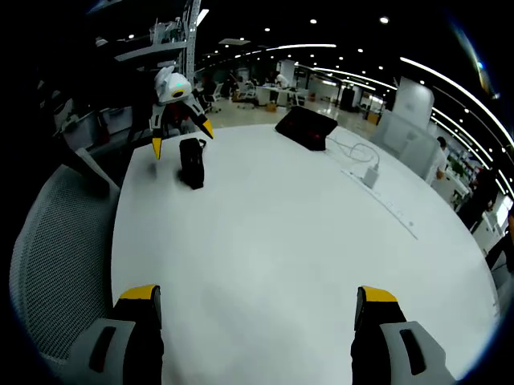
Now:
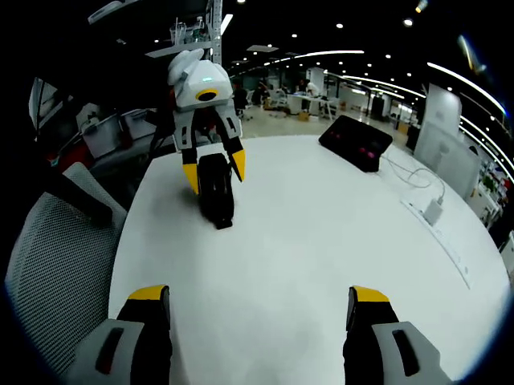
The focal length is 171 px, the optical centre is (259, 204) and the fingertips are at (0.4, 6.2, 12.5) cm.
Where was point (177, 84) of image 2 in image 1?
[159, 88]
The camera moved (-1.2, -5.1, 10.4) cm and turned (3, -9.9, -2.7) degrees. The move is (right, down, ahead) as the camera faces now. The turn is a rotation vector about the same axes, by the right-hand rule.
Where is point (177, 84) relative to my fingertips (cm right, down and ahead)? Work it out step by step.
In image 1: (159, 88)
Lens distortion: too large to triangulate
Estimated depth ~ 16.3 cm
Right of the camera ~ -10.6 cm
Down from the camera ~ -15.7 cm
From the fingertips = (right, down, depth) - fingertips = (-10.6, -15.7, 16.3) - (0.4, 6.2, 12.5) = (-11.0, -21.9, 3.8) cm
Between the fingers? no
